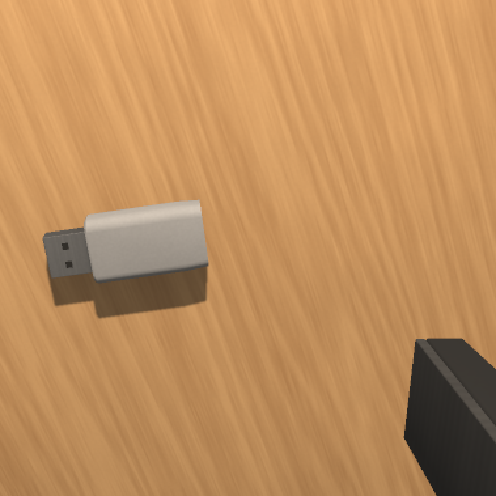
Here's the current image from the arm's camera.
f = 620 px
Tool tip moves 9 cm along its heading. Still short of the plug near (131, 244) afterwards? no
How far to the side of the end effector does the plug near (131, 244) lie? left 1.1 cm
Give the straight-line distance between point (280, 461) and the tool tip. approx. 10.7 cm
